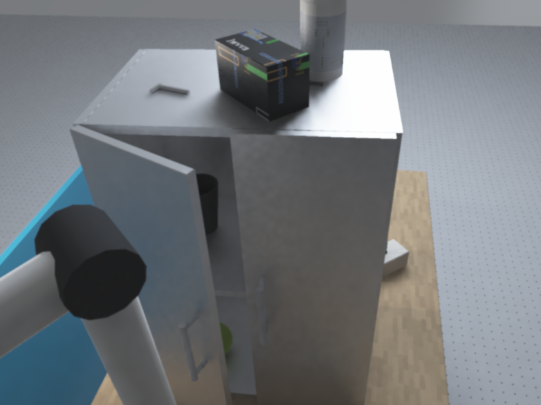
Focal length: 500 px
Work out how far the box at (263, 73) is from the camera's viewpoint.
60.6 centimetres
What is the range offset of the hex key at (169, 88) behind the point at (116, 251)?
34.5 centimetres
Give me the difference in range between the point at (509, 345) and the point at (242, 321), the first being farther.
74.6 centimetres
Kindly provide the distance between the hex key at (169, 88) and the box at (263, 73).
18.2 centimetres
